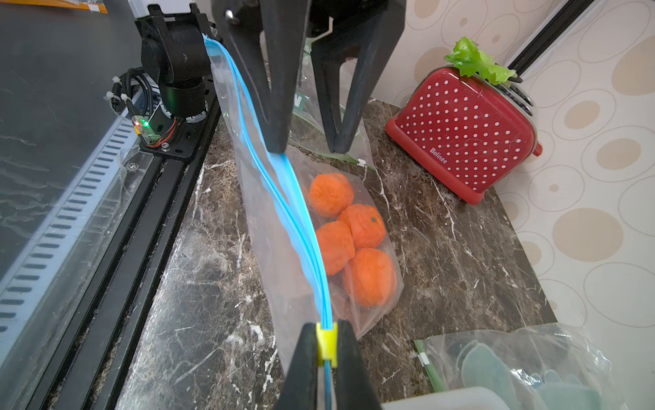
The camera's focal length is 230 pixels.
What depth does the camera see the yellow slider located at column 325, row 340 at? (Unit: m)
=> 0.083 m.
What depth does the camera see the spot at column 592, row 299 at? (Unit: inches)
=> 18.0 in.
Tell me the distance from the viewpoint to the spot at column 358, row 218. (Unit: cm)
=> 33.2 cm.
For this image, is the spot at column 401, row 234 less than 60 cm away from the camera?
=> Yep.
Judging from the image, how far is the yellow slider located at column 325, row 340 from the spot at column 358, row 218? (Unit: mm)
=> 255 mm.
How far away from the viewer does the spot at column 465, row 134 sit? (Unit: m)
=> 0.466 m.
